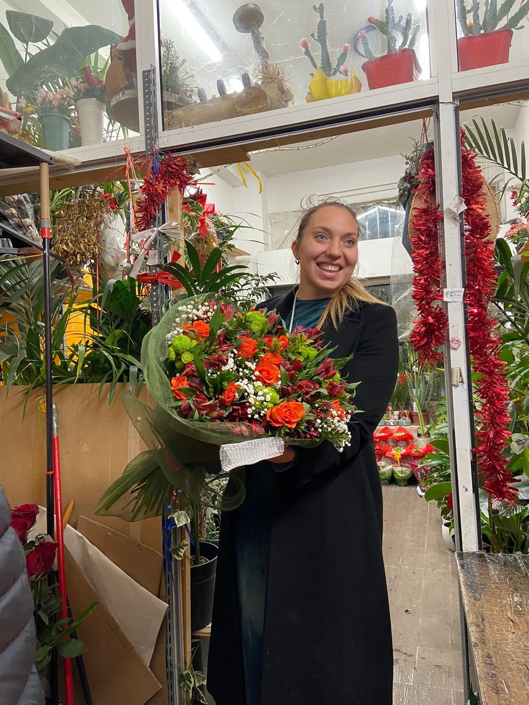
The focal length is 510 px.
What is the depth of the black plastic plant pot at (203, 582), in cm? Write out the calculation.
Opposite edges: (205, 541), (197, 631)
Actual size ≈ 39.3 cm
Apparent size = √((205 - 197)² + (631 - 541)²) = 90 px
Depth = focal length · actual size / apparent size = 510 · 39.3 / 90 = 222.7 cm
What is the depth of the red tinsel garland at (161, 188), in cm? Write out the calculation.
Opposite edges: (135, 213), (189, 161)
Actual size ≈ 25.3 cm
Apparent size = √((189 - 135)² + (213 - 161)²) = 75 px
Depth = focal length · actual size / apparent size = 510 · 25.3 / 75 = 172.0 cm
